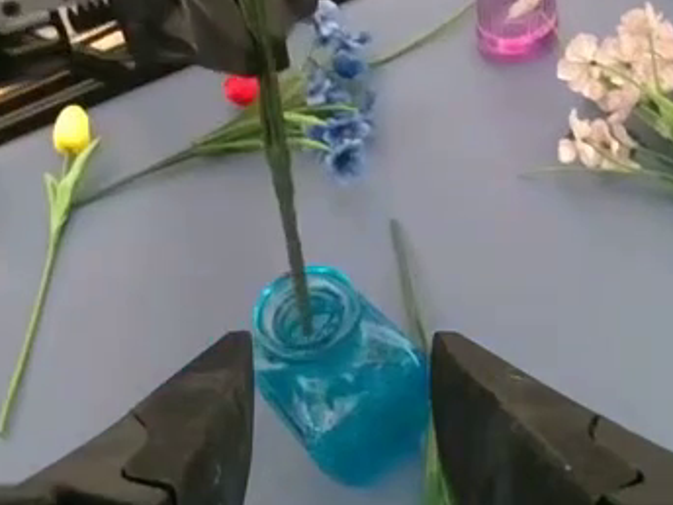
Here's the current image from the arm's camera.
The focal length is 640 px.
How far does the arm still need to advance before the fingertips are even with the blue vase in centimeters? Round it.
14 cm
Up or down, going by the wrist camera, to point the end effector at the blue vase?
Down
